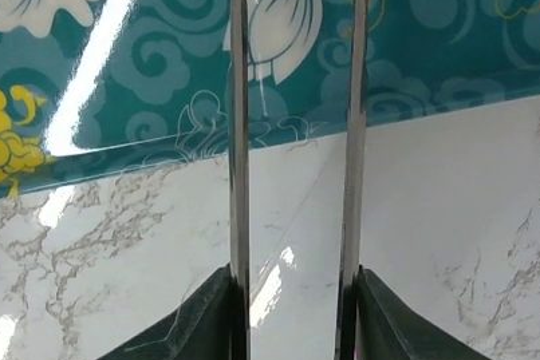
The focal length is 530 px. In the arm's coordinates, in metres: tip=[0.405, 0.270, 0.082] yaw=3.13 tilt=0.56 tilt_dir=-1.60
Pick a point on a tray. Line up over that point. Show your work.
Tray: at (51, 19)
Where the gripper would land: (293, 210)
Error right in the picture ≈ -0.084 m
Error up in the picture ≈ 0.074 m
Picture right, in the arm's axes = (cos(yaw), sin(yaw)) = (cos(3.13), sin(3.13)) = (-1.000, 0.012)
Picture up, in the arm's axes = (-sin(yaw), cos(yaw)) = (-0.012, -1.000)
Move = error right × picture right + error up × picture up = -0.084 × (-1.000, 0.012) + 0.074 × (-0.012, -1.000) = (0.083, -0.075) m
Goal = tip + move = (0.405, 0.270) + (0.083, -0.075) = (0.488, 0.195) m
Length of the move = √(0.083² + (-0.075)²) = 0.112 m
Lined up before the move (within 0.02 m)? 0.112 ≥ 0.02, so no
